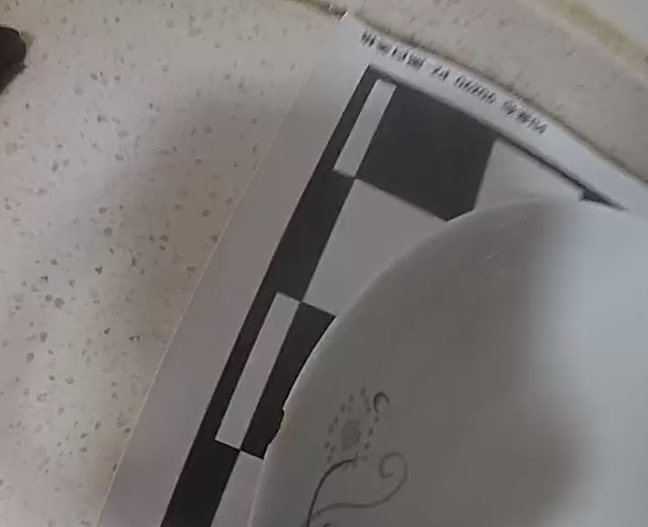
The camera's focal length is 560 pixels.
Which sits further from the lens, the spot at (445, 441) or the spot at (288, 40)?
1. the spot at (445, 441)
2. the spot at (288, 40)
2
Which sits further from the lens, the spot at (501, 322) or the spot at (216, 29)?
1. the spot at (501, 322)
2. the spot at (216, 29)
2
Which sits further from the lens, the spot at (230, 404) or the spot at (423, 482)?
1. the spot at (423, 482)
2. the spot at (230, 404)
2
